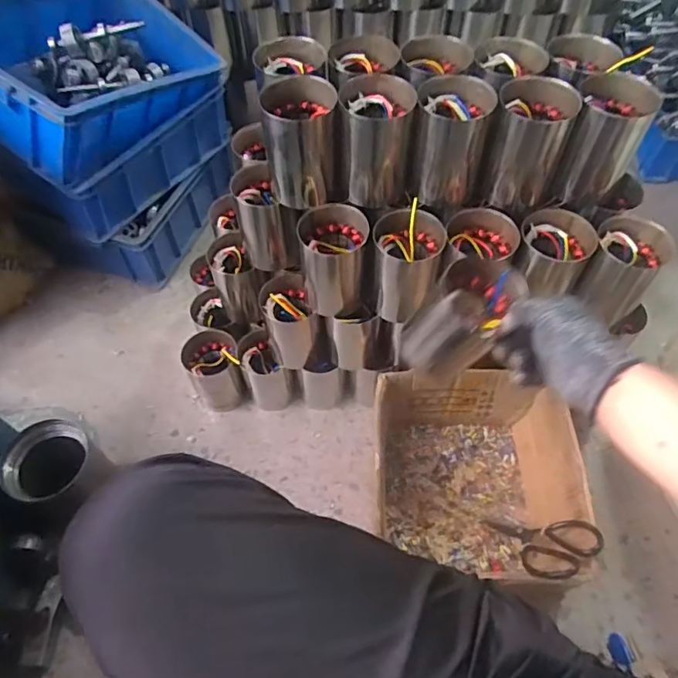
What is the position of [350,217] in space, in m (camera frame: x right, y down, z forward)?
(0.016, -0.166, 0.728)

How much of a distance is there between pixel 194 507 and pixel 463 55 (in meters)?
0.641

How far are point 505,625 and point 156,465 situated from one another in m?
0.301

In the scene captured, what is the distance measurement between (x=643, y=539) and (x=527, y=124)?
0.668 metres

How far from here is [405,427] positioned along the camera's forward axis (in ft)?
3.070

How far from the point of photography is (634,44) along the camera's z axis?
4.412ft

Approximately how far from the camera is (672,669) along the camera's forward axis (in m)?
0.776

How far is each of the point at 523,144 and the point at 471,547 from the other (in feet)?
1.928

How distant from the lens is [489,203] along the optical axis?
2.367ft

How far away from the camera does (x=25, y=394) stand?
101.0 centimetres

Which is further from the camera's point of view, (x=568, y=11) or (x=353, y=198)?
(x=568, y=11)

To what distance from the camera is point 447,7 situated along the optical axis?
1196 mm

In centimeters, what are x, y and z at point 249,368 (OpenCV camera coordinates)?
(-15.5, 5.1, 92.0)

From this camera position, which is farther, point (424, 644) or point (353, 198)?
point (353, 198)

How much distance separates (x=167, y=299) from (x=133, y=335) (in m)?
0.105

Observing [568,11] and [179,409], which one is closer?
[179,409]

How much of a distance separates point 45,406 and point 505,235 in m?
0.865

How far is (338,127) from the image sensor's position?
64.2cm

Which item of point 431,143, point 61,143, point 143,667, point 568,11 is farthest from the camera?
point 568,11

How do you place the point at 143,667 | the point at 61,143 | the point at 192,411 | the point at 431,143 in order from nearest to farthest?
the point at 143,667 < the point at 431,143 < the point at 61,143 < the point at 192,411

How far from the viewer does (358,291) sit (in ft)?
2.509

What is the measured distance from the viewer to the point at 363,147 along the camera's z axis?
0.662m

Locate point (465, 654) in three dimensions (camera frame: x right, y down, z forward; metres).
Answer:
(0.091, 0.228, 0.385)
